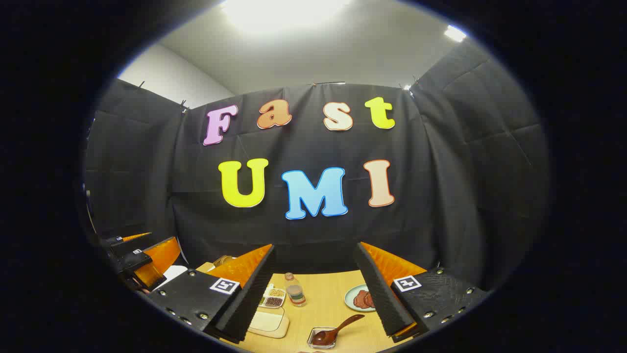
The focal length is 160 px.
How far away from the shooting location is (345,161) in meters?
0.93

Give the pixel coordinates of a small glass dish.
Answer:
(318, 339)

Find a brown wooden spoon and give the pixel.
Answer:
[338, 329]

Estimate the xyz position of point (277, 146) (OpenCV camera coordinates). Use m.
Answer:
(-0.233, -0.231, 0.947)

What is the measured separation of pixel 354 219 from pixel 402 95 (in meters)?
1.22

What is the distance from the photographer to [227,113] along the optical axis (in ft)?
3.02

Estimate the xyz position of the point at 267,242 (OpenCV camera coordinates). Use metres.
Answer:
(-0.285, 0.427, 0.835)

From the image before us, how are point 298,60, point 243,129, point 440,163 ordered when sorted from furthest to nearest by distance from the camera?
point 298,60 → point 243,129 → point 440,163

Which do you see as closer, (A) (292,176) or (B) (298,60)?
(A) (292,176)

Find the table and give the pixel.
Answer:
(323, 306)

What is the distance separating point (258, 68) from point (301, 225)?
97.42 inches

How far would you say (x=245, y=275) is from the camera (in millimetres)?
83

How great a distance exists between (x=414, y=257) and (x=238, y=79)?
3255mm

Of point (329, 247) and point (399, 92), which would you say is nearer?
point (329, 247)

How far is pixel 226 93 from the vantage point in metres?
2.03

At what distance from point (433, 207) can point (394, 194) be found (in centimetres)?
32.4

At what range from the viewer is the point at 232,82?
188.8 cm

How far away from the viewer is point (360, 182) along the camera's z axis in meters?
0.90

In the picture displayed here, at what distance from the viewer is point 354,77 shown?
206.9 cm

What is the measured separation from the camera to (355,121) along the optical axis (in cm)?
99.1

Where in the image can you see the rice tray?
(267, 321)
